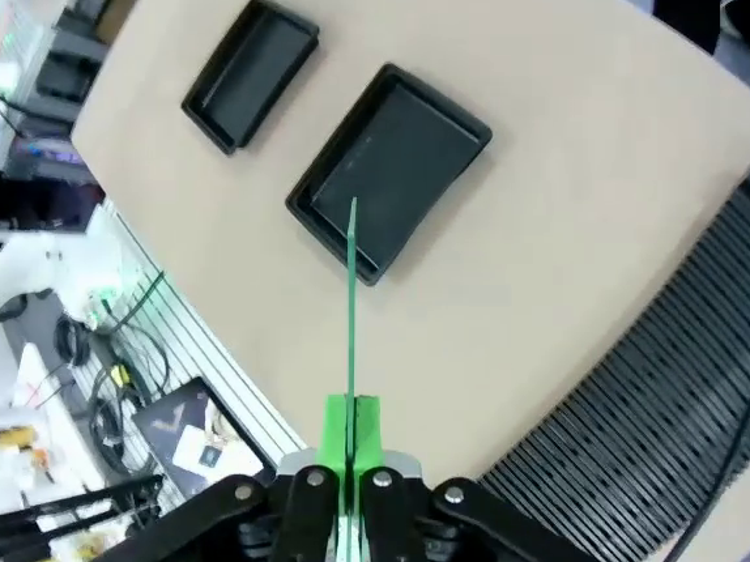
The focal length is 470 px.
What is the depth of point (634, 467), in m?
0.336
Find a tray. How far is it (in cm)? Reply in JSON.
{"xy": [403, 144], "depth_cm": 46.0}
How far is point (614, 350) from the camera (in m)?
0.349
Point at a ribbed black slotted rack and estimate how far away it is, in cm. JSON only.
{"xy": [618, 468], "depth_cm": 34.2}
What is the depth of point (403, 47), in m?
0.456
